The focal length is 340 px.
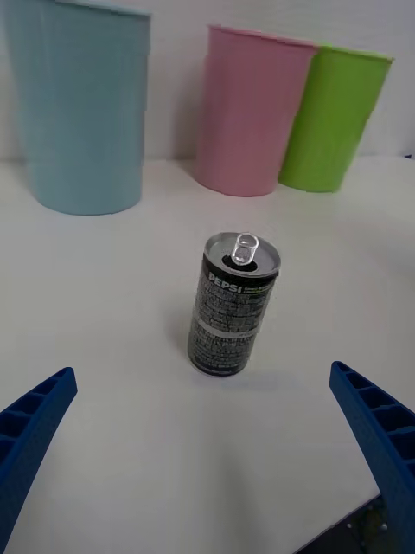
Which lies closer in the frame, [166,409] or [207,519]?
[207,519]

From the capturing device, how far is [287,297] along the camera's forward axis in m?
0.36

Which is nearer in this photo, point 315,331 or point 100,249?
point 315,331

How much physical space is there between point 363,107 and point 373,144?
1.260 ft

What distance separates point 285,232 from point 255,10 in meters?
0.39

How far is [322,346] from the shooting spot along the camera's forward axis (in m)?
0.31

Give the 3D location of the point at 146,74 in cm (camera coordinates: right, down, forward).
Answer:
(-7.1, -24.3, 40.0)

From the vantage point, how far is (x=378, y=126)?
33.44 inches

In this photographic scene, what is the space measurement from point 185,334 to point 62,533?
0.16 m

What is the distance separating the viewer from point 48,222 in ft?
1.38

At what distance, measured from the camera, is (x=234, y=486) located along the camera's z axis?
0.20m

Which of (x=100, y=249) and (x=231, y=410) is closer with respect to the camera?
(x=231, y=410)

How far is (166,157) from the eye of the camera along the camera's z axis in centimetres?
66.1

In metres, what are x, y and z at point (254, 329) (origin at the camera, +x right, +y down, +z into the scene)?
(0.035, 0.037, 0.246)

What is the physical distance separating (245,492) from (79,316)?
0.626ft

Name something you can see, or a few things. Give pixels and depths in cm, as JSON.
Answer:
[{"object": "Pepsi can", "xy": [233, 303], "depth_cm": 22.4}, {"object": "white counter", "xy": [129, 415], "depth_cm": 23.0}]

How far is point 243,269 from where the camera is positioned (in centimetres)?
22.2

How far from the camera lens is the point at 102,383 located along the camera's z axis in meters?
0.25
